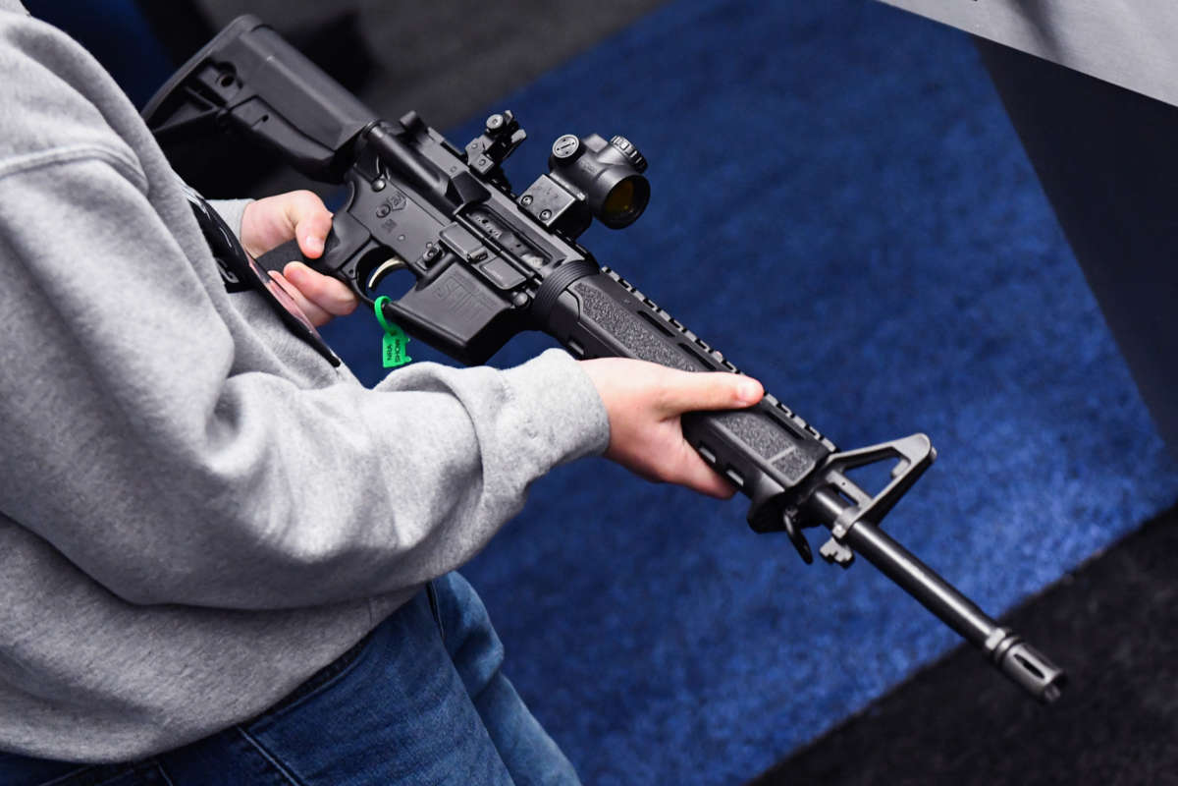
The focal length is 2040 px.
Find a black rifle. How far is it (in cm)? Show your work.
Position in the image: (547, 285)
Edge pixels: (200, 52), (1062, 674)
Size in pixels = √((1062 − 200)² + (674 − 52)²) = 1063 px
Real size ≈ 77.0 cm
Depth = focal length × real size ÷ size in pixels = 2040 × 77.0 ÷ 1063 = 147.8 cm
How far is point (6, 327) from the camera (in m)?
1.028
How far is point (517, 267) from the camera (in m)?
1.470
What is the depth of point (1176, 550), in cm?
183.7
